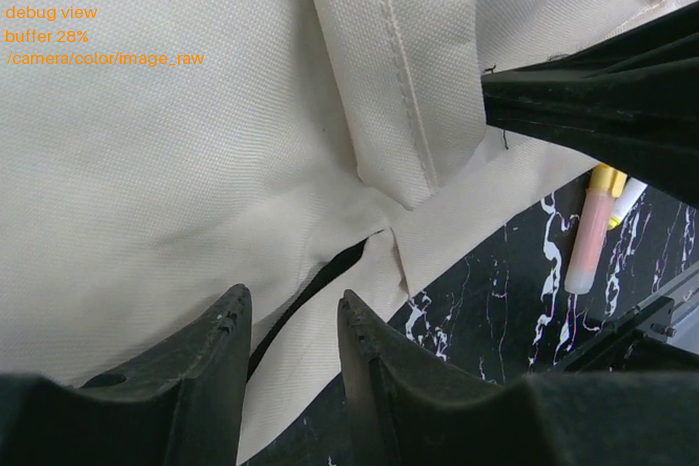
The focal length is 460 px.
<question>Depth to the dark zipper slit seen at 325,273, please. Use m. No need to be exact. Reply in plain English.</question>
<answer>Estimated at 0.19 metres.</answer>
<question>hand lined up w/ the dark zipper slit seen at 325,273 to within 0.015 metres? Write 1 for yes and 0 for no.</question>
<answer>0</answer>
